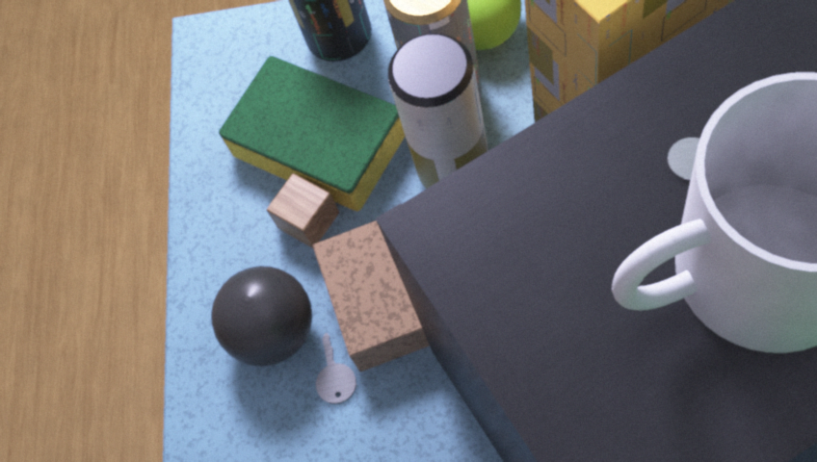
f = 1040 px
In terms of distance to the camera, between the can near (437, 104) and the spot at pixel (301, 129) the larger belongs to the spot at pixel (301, 129).
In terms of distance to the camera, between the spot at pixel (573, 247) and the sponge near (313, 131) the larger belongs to the sponge near (313, 131).
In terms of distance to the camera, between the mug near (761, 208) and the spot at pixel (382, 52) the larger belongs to the spot at pixel (382, 52).
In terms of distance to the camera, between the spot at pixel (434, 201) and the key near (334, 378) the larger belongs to the key near (334, 378).
